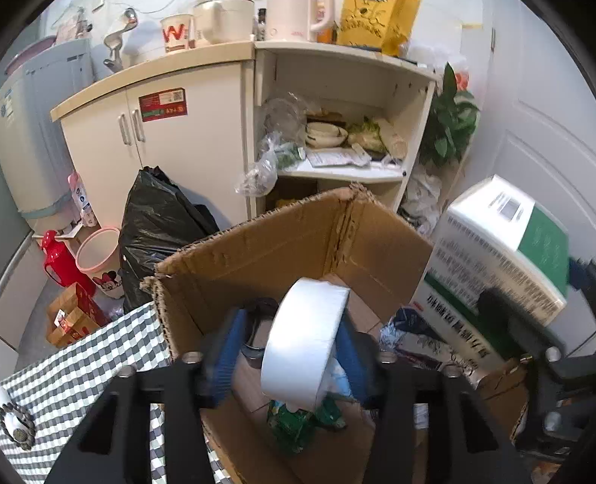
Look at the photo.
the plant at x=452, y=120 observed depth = 565 millimetres
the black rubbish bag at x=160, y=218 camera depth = 552 millimetres
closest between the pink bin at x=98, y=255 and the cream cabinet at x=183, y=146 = the cream cabinet
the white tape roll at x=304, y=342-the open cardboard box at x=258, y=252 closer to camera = the white tape roll
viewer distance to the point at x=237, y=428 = 125 millimetres
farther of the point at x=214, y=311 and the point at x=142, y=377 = the point at x=214, y=311
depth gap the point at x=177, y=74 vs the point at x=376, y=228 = 153 millimetres
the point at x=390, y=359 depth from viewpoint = 72 millimetres
